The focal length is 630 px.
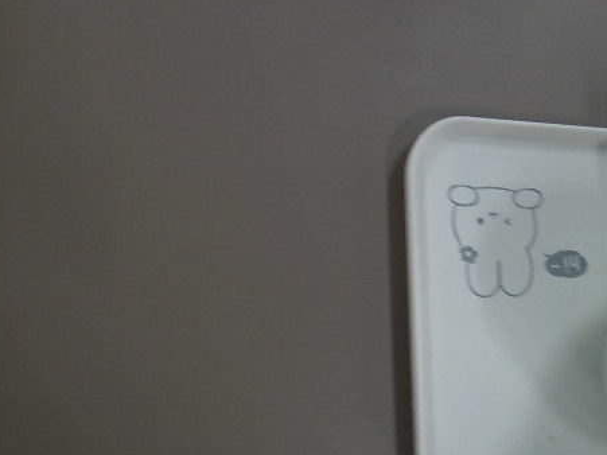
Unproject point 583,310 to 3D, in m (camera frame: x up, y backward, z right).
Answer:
(-0.049, -0.365, 0.164)

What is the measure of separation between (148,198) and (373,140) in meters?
0.124

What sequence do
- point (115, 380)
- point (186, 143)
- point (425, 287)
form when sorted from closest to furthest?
point (115, 380), point (186, 143), point (425, 287)

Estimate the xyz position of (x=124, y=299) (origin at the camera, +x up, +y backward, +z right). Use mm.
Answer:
(-35, -305, -87)

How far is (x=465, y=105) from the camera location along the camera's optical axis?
36.1 cm

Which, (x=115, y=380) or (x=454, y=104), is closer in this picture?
(x=115, y=380)

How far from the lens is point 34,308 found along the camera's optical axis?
0.966ft

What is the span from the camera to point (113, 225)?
0.307 m

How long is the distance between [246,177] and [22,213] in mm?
109

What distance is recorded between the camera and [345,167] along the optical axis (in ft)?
1.113

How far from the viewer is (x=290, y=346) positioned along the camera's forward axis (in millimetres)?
321

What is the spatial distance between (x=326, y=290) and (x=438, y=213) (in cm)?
7.8

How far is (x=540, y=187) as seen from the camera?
1.202ft

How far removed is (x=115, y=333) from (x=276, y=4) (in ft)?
0.627

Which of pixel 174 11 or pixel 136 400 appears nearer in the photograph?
pixel 136 400

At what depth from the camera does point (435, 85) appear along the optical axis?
0.358m

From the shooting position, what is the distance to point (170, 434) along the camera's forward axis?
11.92 inches

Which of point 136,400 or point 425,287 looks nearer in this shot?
point 136,400

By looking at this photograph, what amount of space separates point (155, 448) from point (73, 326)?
0.233 feet

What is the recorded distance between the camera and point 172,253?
31.3cm

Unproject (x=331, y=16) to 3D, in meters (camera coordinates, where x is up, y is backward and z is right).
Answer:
(0.116, -0.347, 0.016)

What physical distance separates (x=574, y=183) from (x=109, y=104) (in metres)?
0.266

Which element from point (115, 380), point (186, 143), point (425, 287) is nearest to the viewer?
point (115, 380)
